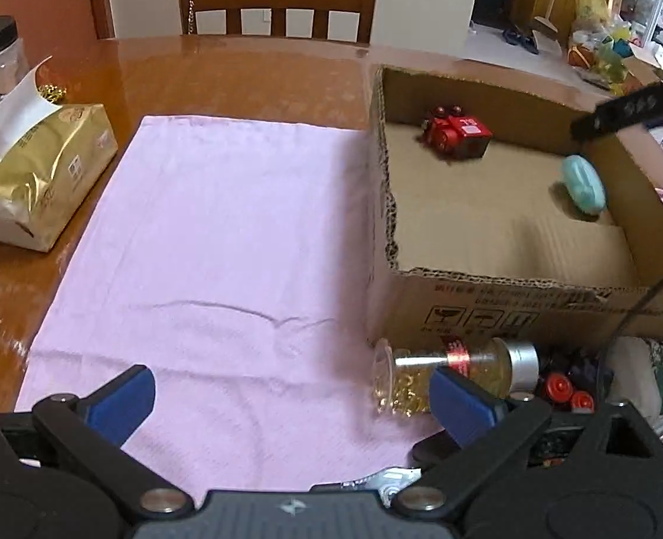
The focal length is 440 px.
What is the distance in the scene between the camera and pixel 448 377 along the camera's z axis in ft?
0.416

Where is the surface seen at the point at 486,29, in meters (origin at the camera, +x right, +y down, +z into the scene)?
(1.265, -1.881, 2.962)

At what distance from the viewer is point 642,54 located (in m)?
2.368

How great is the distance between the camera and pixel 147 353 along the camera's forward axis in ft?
0.816

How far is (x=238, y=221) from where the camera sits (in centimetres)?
32.6

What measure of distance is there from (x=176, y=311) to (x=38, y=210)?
5.18 inches

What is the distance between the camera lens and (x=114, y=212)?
12.61 inches

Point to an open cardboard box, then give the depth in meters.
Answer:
(522, 283), 0.215 meters

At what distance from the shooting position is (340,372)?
0.844ft

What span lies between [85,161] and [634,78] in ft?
11.112

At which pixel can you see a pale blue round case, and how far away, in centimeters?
(584,185), 35.2 centimeters

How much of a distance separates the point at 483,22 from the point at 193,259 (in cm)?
371.2

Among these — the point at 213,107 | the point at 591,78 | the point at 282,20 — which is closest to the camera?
the point at 213,107

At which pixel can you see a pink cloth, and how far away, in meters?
[203, 247], 0.306 meters

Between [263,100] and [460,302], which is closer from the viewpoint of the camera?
[460,302]

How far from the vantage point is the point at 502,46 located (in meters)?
2.732

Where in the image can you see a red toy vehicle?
(457, 138)

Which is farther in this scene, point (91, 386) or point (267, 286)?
point (267, 286)

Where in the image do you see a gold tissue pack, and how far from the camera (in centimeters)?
(38,177), 26.6 centimeters

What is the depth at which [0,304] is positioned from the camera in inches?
10.01

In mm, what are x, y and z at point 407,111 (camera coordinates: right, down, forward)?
(74, -150, 399)

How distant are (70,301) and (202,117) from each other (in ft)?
0.751
